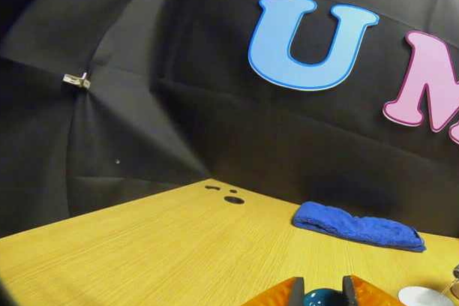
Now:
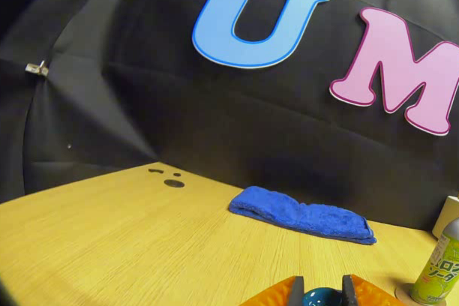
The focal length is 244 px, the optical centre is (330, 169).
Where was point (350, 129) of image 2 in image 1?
[401, 147]
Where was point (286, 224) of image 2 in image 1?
[347, 236]
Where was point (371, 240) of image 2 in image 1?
[422, 248]
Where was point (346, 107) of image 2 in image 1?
[397, 127]
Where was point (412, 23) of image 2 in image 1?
[452, 45]
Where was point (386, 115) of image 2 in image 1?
[433, 134]
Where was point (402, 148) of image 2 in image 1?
[446, 164]
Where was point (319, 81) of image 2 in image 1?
[372, 102]
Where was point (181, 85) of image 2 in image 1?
[238, 104]
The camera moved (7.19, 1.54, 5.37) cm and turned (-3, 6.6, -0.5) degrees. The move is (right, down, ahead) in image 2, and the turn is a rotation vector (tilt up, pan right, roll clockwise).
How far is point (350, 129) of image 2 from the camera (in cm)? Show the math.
Same point in image 1: (401, 147)
Lens distortion: too large to triangulate
Estimated depth ≈ 64.7 cm
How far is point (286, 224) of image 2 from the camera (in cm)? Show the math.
Same point in image 1: (347, 236)
Lens distortion: too large to triangulate
Estimated depth ≈ 51.5 cm
